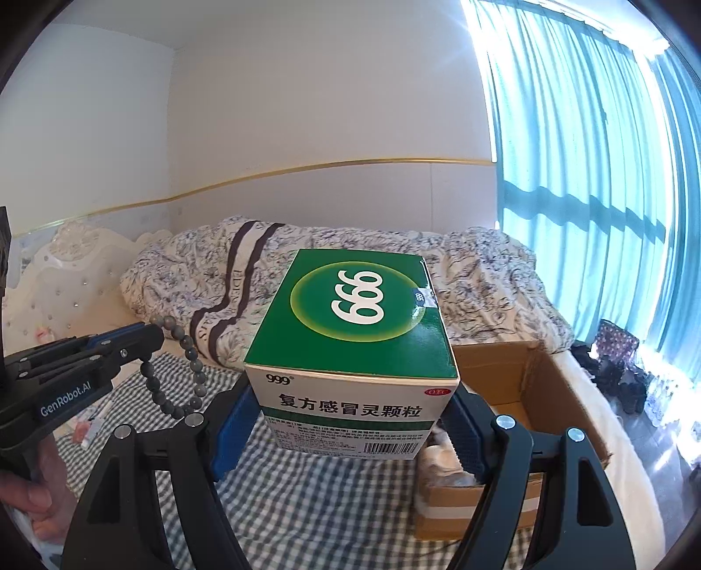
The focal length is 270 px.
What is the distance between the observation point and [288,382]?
89mm

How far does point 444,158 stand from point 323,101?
0.684 m

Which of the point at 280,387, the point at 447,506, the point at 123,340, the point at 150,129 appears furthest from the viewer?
the point at 150,129

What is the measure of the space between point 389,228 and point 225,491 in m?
1.231

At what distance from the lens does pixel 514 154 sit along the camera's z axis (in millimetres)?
1066

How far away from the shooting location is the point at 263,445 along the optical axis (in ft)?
1.430

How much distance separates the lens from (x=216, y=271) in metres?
0.949

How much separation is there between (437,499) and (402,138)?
1.342m

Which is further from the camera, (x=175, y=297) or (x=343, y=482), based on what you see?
(x=175, y=297)

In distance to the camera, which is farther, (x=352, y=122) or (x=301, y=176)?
(x=301, y=176)

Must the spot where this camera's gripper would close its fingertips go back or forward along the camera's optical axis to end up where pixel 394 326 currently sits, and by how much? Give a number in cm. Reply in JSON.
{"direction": "back", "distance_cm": 2.5}

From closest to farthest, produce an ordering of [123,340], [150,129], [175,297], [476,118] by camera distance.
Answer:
[123,340] < [175,297] < [476,118] < [150,129]

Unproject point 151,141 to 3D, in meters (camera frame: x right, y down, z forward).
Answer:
(-1.391, -1.073, 1.278)

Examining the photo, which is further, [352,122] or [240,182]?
[240,182]

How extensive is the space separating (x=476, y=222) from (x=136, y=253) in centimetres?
187.9

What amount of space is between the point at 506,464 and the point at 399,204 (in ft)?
4.247

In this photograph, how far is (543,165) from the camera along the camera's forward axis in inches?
41.06

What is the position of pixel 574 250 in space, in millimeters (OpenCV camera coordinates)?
(1263, -249, 1124)

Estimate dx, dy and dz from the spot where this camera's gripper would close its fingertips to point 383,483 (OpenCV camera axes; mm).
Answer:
(50, 255, 213)

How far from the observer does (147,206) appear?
1.373 metres

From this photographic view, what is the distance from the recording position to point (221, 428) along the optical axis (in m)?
0.070

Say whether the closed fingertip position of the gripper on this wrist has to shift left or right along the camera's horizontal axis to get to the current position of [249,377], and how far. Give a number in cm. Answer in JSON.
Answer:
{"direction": "left", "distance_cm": 3.8}

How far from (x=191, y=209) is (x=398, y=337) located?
6.085 ft

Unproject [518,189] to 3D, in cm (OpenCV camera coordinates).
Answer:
(87.2, -54.7, 112.9)

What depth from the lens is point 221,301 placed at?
0.910 meters

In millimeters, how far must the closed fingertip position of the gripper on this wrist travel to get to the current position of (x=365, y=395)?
41

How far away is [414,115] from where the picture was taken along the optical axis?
107.3cm
